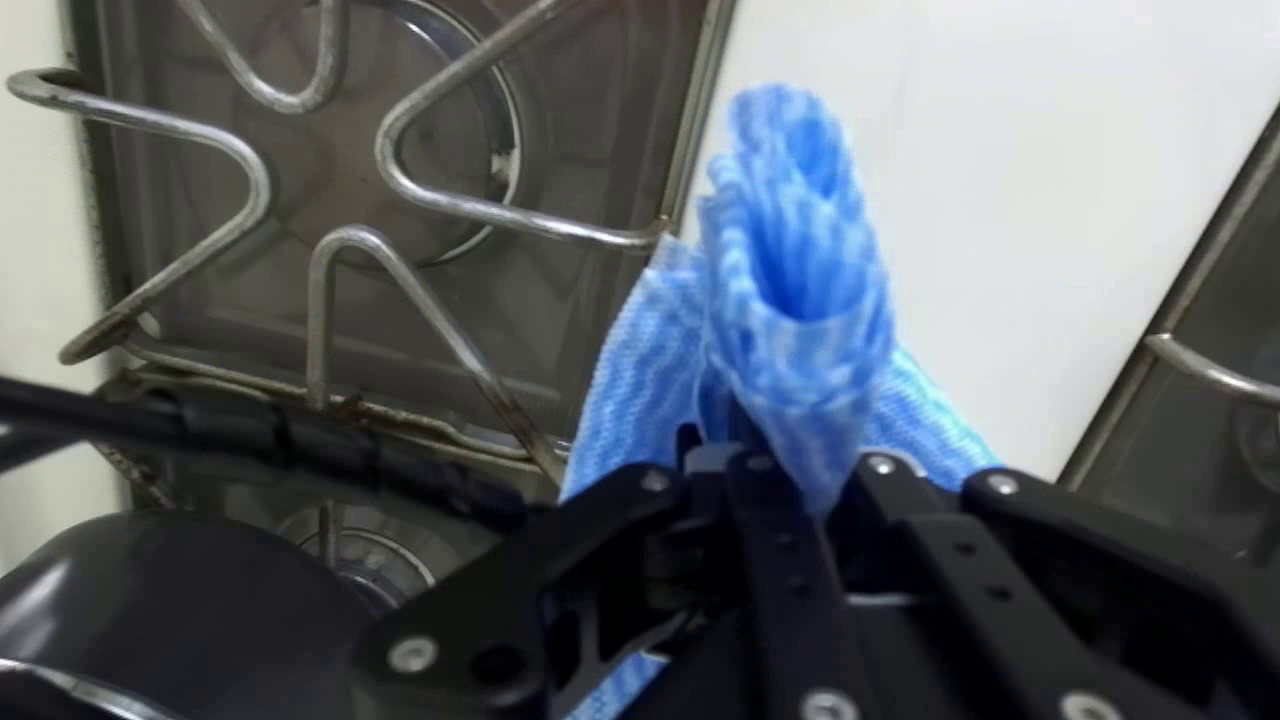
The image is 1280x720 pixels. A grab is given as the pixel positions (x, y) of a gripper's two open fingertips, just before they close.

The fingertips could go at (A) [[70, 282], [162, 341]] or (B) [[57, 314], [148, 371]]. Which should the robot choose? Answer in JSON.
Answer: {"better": "B", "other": "slips"}

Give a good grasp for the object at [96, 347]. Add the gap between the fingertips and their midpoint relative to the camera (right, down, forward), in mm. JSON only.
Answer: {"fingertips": [[60, 316], [151, 352]], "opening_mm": 38, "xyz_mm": [-221, -12, 302]}

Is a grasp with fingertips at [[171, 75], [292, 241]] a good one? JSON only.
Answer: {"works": true}

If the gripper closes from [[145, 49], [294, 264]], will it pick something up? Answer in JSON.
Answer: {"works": true}

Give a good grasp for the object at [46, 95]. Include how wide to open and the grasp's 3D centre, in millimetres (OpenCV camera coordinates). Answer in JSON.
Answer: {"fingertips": [[155, 60], [279, 265]], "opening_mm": 76, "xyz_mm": [-151, -69, 262]}

